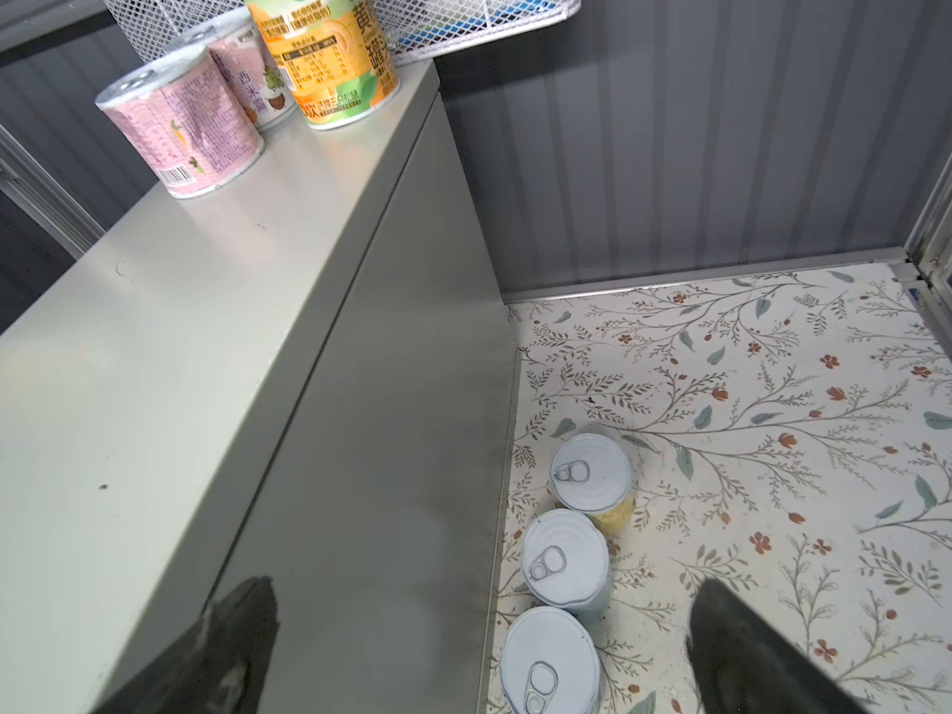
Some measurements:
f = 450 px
How far does the arm still need to advance before the fingertips are even with the orange-and-green can at x=308, y=2 (centimetres)?

Close to 25.8 cm.

The orange-and-green can at x=308, y=2: lateral and vertical shift needed to align the TCP (centimetres)?

Jog 9.8 cm left and 14.0 cm up.

State the lateral offset of the pink can at x=171, y=104 with respect to the gripper tips. (in centimetres)

Estimate: 18.4 cm left.

For alignment with the pink can at x=171, y=104, how much vertical motion in the tool frame does the gripper need (centimetres)?

Should be 9.0 cm up.

Along the approach vector, what's the offset from the TCP to the pink can at x=171, y=104 (centimetres)?

About 24.4 cm.

